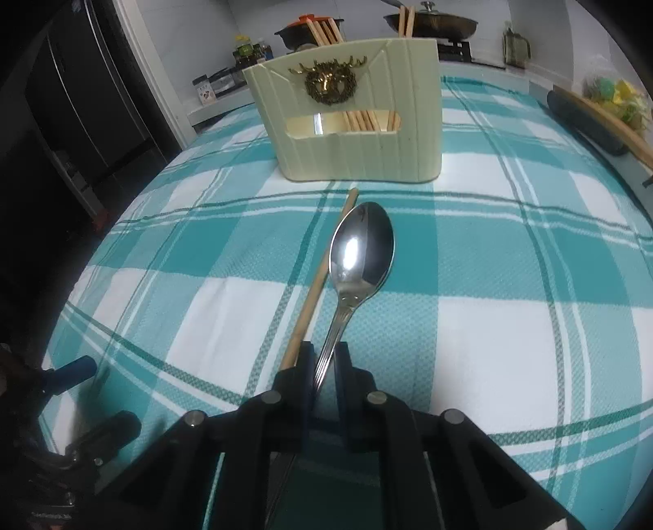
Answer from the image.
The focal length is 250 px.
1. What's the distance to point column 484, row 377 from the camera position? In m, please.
0.097
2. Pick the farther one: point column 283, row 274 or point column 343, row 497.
point column 283, row 274
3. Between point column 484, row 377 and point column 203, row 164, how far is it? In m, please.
0.440
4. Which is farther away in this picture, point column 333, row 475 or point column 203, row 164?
point column 203, row 164
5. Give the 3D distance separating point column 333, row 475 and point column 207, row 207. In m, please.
0.271
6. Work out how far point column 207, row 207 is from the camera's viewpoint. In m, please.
0.251
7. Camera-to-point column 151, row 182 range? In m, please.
0.406
